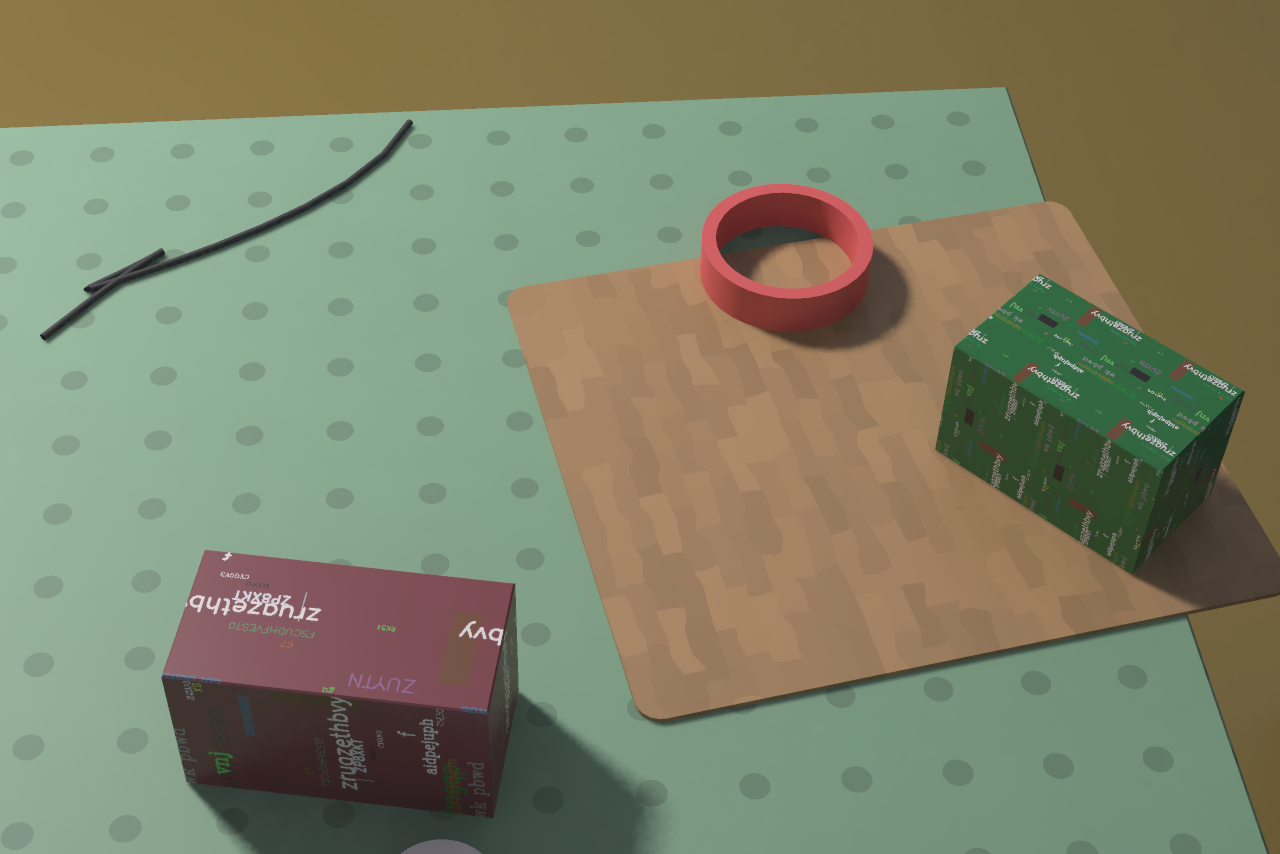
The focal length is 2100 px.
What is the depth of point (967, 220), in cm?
116.4
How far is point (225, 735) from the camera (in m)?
0.875
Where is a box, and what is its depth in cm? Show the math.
Pixel: (1086, 421)
Edge pixels: (962, 339), (1208, 496)
Size in the image = sqrt((1208 - 962)^2 + (496 - 339)^2) = 292 px
Real size: about 14.4 cm
Distance = focal length * real size / size in the image = 2100 * 14.4 / 292 = 103.6 cm
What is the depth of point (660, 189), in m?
1.180
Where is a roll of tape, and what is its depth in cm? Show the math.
Pixel: (785, 301)
Edge pixels: (700, 258), (871, 258)
Size in the image = 871 - 700 = 171 px
Real size: about 9.0 cm
Distance = focal length * real size / size in the image = 2100 * 9.0 / 171 = 110.5 cm
